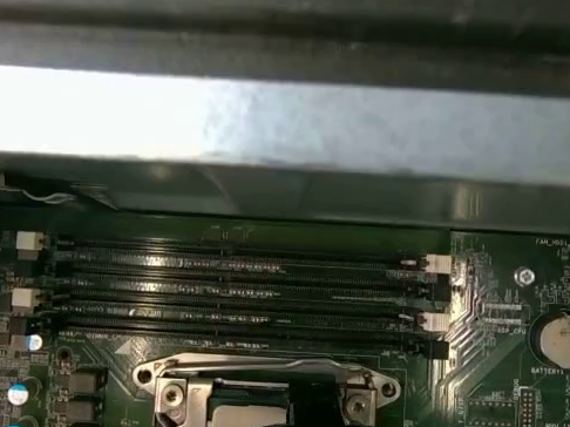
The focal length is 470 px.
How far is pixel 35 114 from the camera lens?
1.36 inches

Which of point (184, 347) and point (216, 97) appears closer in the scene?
point (216, 97)

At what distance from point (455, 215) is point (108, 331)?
0.138 meters

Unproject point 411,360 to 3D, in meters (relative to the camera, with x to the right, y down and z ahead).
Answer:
(0.049, 0.057, 0.179)

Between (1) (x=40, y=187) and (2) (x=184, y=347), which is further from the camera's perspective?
(2) (x=184, y=347)

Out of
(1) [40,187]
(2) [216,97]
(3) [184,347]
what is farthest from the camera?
(3) [184,347]

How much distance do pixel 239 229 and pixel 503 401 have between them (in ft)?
0.402

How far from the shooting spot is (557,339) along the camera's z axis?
17.4 cm

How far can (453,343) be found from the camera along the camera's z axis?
0.590 feet

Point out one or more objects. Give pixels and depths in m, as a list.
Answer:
- round coin battery [558, 339]: 0.174 m

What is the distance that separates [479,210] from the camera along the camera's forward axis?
14.8cm

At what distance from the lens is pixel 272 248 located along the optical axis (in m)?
0.181

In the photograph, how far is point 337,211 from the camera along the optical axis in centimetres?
16.9

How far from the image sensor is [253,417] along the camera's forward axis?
0.551 feet

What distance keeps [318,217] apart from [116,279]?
0.082 m

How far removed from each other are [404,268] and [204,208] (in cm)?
8.0

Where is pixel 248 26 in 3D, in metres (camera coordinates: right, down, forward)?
(-0.003, -0.014, 0.035)

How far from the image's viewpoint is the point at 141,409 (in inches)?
6.91
